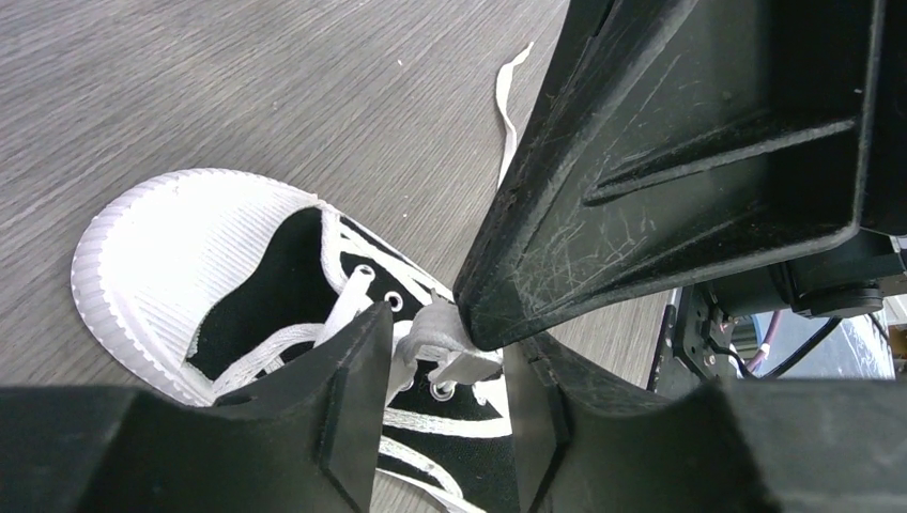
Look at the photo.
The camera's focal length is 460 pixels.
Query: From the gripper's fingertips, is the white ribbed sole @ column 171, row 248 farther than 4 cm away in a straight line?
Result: Yes.
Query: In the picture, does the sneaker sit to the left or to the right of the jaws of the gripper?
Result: Left.
